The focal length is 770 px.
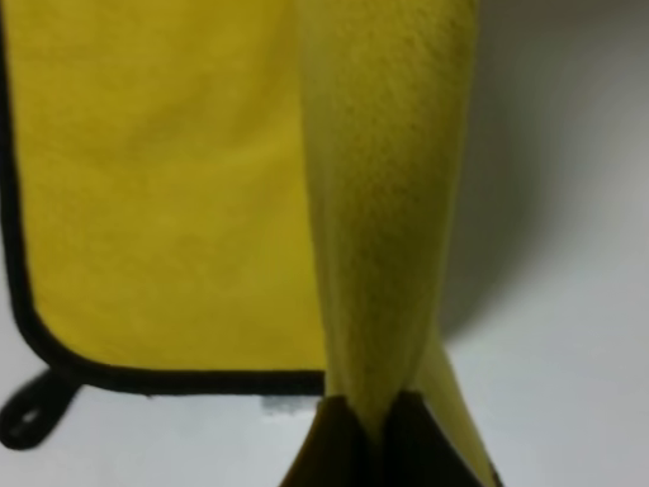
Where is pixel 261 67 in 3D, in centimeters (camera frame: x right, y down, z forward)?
(-2.0, -5.6, 24.8)

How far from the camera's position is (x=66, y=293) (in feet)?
0.90

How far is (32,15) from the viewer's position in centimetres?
26.1

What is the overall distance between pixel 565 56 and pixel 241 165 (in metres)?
0.11

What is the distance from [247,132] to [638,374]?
14.6cm

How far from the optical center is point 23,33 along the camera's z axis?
0.860 feet

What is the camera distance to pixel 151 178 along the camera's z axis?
10.26 inches

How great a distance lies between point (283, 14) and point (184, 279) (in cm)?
9.2

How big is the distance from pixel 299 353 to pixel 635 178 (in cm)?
11.8

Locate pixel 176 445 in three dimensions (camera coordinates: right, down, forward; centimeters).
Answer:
(-5.2, 7.2, 27.3)

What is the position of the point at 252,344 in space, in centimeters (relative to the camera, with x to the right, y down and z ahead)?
(-2.4, 3.4, 25.8)

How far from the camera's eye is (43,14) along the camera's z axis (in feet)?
0.85

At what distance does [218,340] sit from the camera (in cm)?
26.1

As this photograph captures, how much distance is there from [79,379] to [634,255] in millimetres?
193

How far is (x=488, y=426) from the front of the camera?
0.26 metres

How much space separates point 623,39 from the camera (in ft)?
0.75

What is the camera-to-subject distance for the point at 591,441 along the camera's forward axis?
24.8 cm

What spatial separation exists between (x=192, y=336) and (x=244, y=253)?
0.04m
